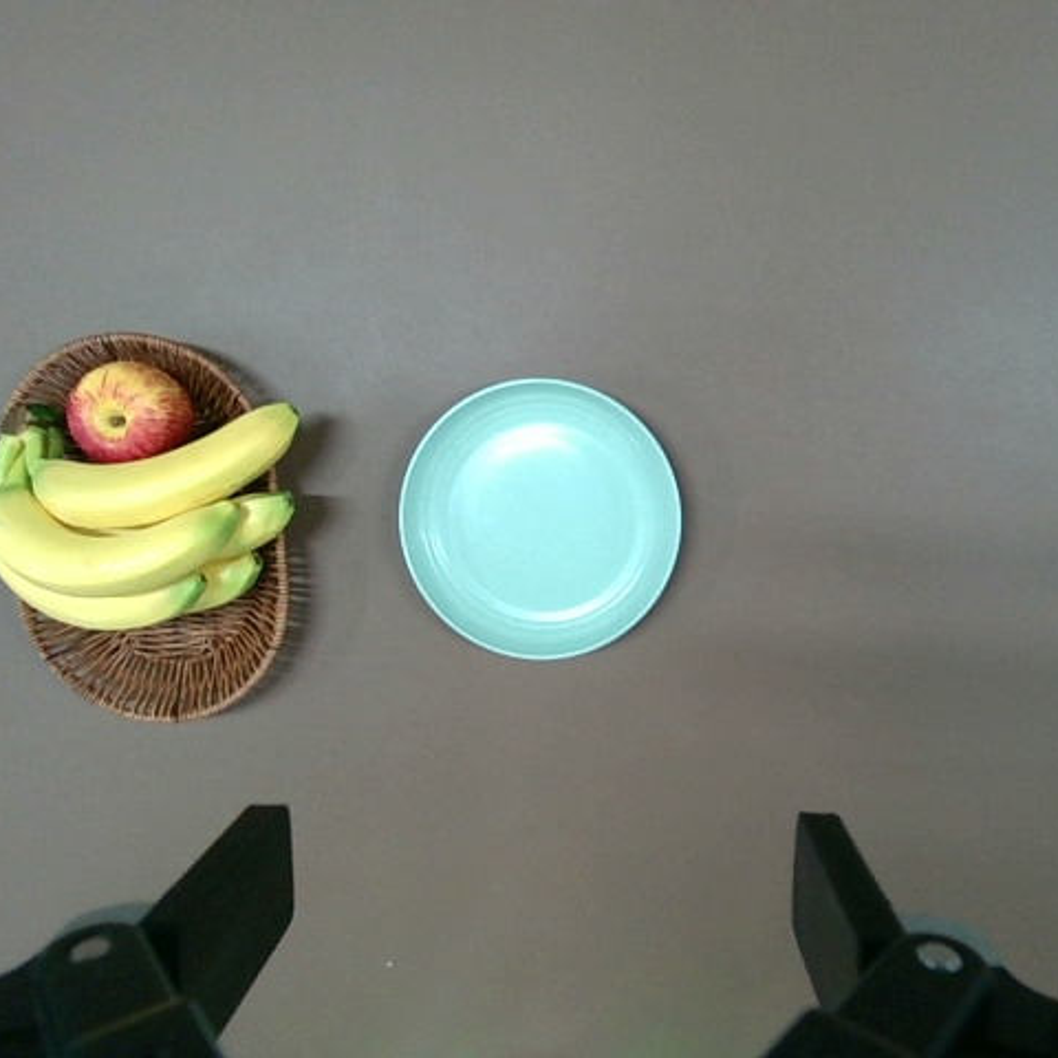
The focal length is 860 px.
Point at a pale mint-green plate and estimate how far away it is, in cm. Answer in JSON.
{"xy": [541, 501], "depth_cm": 62.1}
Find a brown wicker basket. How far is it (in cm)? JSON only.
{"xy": [188, 666], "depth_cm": 64.2}
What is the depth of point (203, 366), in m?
0.587
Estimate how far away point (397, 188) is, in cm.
59.8
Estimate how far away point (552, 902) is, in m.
0.670
